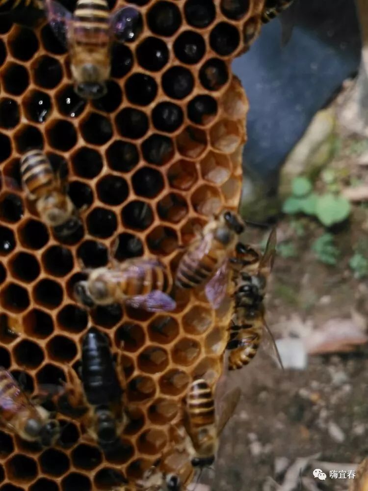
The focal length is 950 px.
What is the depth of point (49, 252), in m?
0.12
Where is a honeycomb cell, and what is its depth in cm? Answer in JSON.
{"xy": [152, 54], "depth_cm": 11.8}
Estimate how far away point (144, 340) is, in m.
0.12
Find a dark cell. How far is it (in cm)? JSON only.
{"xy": [189, 47], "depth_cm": 11.8}
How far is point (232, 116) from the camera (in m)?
0.12
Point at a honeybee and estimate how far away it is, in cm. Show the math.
Pixel: (250, 305)
Edges: (244, 366), (274, 229)
Span in pixels = √((274 − 244)² + (366 − 229)²) = 140 px
True span ≈ 1.9 cm
Depth = focal length × true span ÷ span in pixels = 950 × 1.9 ÷ 140 = 12.9 cm
